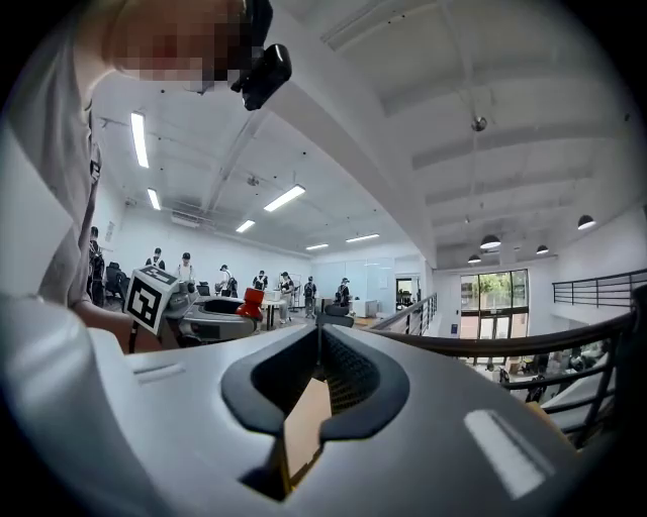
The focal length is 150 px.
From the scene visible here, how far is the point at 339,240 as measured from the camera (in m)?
6.377

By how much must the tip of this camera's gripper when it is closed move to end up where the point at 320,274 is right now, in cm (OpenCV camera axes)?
(-5.5, 80.9, 613.8)

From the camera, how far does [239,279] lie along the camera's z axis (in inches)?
218.30

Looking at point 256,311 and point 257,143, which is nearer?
point 256,311

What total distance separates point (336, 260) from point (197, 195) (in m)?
5.390

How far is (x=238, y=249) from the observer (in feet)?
18.677

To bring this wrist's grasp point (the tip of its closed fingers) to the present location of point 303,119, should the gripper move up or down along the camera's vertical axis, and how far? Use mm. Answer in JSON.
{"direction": "up", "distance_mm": 825}

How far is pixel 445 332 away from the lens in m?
5.292

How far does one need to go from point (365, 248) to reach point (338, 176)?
326.4cm

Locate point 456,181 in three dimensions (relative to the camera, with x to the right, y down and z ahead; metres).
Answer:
(3.198, -1.724, 2.745)

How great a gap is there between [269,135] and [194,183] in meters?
2.610

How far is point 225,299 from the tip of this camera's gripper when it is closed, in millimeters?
213

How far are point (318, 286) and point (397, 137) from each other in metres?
5.380

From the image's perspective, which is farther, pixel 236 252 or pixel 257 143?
pixel 236 252

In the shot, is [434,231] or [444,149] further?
[434,231]

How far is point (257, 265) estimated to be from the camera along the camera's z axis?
19.900 ft

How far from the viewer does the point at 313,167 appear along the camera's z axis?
305.7 cm

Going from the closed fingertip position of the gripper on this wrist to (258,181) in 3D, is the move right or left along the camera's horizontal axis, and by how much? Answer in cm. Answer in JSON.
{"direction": "left", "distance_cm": 108.1}

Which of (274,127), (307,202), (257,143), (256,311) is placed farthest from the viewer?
(307,202)

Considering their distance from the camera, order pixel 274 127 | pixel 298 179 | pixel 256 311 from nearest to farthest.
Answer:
pixel 256 311, pixel 274 127, pixel 298 179

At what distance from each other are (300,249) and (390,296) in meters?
4.104

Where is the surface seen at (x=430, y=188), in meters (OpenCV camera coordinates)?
(2.711, -1.640, 3.208)

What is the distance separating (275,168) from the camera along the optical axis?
308.8 cm

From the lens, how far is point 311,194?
161.94 inches

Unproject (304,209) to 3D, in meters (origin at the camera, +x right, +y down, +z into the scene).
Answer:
(-0.590, -1.468, 4.975)

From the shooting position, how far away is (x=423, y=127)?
179.6 cm

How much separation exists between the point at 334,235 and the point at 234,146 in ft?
16.389
